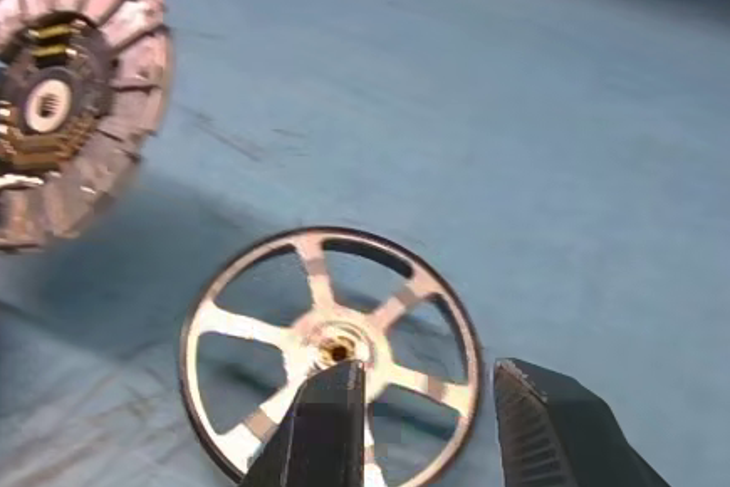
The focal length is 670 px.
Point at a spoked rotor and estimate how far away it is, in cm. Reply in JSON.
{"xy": [333, 333], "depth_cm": 19.4}
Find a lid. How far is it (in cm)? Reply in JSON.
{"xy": [52, 83], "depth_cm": 19.6}
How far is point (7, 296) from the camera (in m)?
0.224
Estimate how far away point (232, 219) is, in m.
0.263
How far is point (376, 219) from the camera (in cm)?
27.3
